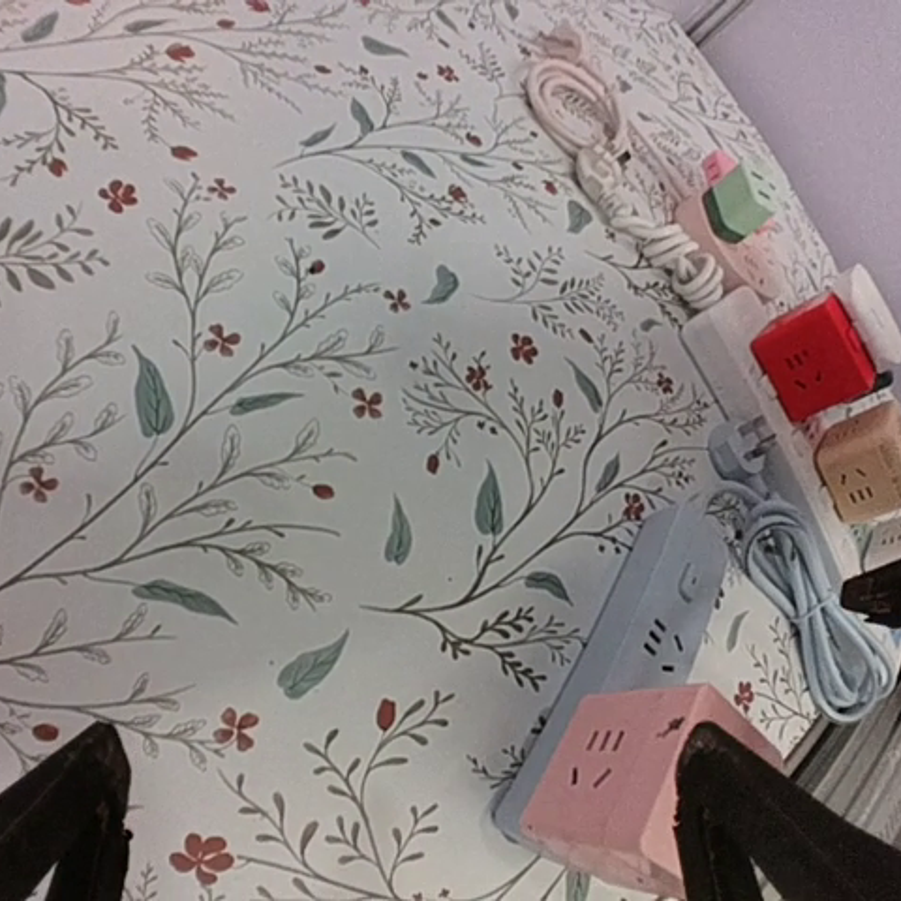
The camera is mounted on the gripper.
Input: Between the claim that the big pink cube seen at (x=601, y=808) is further left than the red cube seen at (x=809, y=351) and the claim that the red cube seen at (x=809, y=351) is further left than the big pink cube seen at (x=601, y=808), which is correct, the first claim or the second claim?
Output: the first claim
Input: In an upside-down mirrored copy of this picture, flipped only top to bottom, which half holds the big pink cube seen at (x=601, y=808): right or left?
Output: right
Input: Using a depth slice that isolates whichever of the big pink cube seen at (x=601, y=808) and the tan cube seen at (x=868, y=458) is nearer, would the slice contain the tan cube seen at (x=868, y=458)?
Output: no
Input: In a re-render with exponential distance fog, which would show weaker contrast, the big pink cube seen at (x=601, y=808) or the red cube seen at (x=809, y=351)?
Output: the red cube
